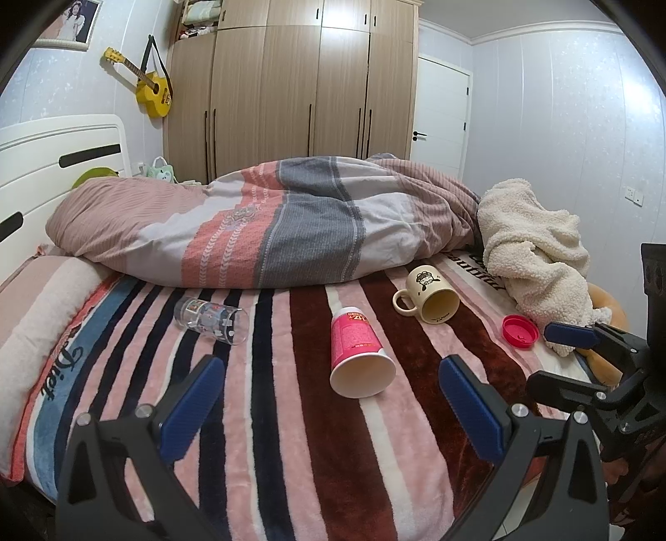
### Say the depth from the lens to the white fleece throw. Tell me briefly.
Roughly 45.8 cm from the viewpoint.

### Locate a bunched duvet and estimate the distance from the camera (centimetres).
x=271, y=221, 54.4 cm

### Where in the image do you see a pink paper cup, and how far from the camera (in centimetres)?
x=358, y=354, 28.3 cm

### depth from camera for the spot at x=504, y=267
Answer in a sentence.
The depth is 46.0 cm.

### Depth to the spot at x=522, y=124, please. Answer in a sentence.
It's about 153.4 cm away.

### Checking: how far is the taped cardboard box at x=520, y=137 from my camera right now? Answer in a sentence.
I can't tell, because I don't see any taped cardboard box.

